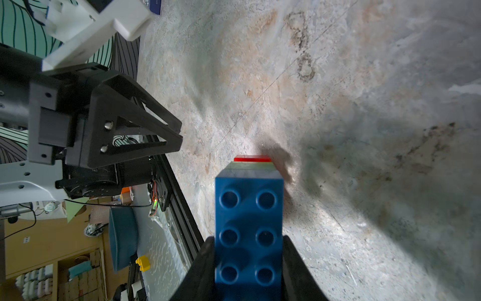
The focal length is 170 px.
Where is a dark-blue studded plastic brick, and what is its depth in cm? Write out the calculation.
Pixel: (249, 184)
Edges: (215, 231), (281, 231)
Size in pixels = 281 - 215 = 66 px
Actual size ~ 3.1 cm
Distance = focal length * actual size / size in pixels = 170 * 3.1 / 66 = 8.0 cm
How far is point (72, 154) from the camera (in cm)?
14.0
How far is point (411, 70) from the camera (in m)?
0.084
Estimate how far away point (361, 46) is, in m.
0.097
